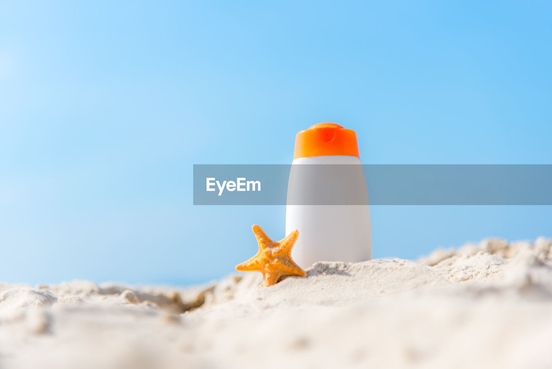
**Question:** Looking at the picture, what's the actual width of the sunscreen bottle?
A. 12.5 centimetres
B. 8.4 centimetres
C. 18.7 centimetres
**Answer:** B.

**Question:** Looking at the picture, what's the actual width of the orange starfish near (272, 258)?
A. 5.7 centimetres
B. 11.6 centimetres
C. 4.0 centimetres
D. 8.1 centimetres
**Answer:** A.

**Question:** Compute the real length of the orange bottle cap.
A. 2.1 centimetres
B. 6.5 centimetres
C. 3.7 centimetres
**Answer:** B.

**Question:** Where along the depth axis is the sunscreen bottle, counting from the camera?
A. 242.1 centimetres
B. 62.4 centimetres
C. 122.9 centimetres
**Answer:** B.

